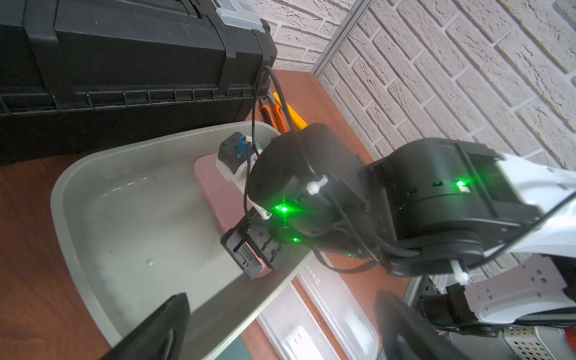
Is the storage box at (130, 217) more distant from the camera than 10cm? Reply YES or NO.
YES.
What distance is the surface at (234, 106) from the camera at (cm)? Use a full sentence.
The surface at (234, 106) lies at roughly 37.0cm from the camera.
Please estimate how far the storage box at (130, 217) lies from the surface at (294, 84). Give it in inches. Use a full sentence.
The estimated distance from the surface at (294, 84) to the storage box at (130, 217) is 23.8in.
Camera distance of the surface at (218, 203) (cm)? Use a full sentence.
The camera sees the surface at (218, 203) at a depth of 34.2cm.
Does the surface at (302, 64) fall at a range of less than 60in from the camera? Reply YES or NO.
YES.
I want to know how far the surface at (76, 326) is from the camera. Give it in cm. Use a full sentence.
In camera coordinates, the surface at (76, 326) has a depth of 21.1cm.
